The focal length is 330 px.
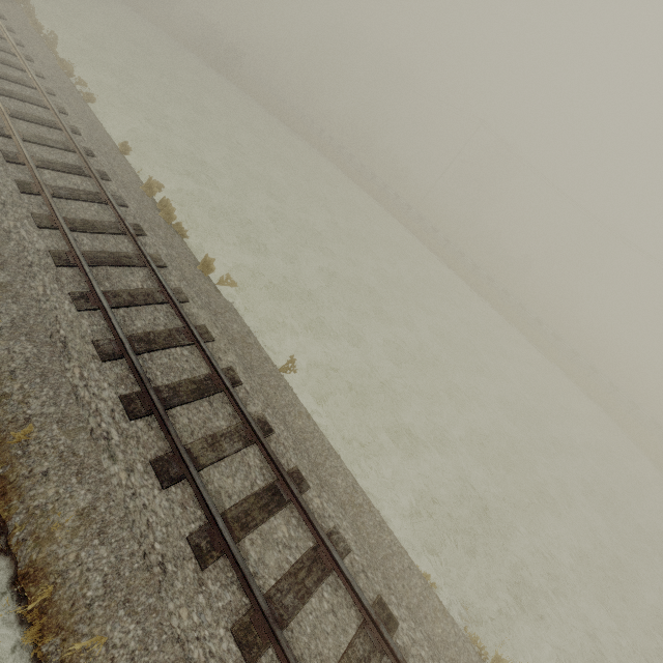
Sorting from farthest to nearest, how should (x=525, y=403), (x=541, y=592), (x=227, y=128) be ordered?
1. (x=227, y=128)
2. (x=525, y=403)
3. (x=541, y=592)

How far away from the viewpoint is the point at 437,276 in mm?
28688

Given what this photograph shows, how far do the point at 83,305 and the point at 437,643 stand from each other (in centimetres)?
991

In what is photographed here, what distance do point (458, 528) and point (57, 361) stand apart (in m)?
11.2

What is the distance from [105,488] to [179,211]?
39.8 ft

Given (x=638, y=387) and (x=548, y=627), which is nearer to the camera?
(x=548, y=627)

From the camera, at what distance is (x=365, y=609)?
5.86 meters

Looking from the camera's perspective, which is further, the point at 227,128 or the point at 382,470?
the point at 227,128

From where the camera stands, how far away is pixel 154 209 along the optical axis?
11.3 metres

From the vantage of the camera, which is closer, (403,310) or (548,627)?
(548,627)

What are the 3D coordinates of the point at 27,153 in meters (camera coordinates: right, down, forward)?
(-8.47, -4.95, 9.23)

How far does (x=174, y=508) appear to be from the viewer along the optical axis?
5488 mm

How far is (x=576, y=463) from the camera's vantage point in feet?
56.6

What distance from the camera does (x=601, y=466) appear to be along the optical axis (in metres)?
18.6

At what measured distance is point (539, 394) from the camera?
2172 centimetres

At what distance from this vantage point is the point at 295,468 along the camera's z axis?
712 cm

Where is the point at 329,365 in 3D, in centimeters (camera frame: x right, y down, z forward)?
(-6, 127, 1248)

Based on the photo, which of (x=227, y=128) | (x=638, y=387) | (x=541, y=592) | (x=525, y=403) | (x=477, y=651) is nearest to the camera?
(x=477, y=651)

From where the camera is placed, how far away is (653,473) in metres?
22.2

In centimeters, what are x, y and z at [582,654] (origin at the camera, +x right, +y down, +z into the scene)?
(693, 890, 914)

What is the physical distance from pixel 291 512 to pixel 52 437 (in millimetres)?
4315

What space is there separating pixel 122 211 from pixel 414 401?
12.4 metres

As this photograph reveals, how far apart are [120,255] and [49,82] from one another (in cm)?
1080
